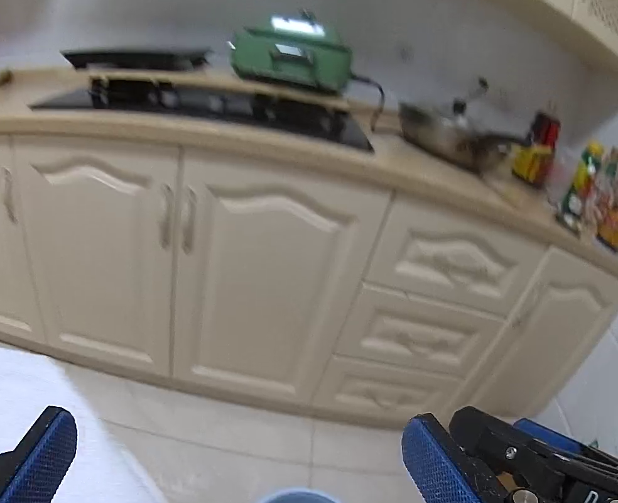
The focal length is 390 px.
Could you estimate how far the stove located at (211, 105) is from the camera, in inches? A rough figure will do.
roughly 28 inches
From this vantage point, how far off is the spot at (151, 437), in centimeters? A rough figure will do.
roughly 85 centimeters
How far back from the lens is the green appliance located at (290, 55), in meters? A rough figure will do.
roughly 0.67 meters
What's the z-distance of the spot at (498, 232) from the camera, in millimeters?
roughly 720 millimeters
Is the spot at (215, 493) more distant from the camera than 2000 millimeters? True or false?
false
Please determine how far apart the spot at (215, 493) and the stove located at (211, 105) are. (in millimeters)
roughly 830 millimeters
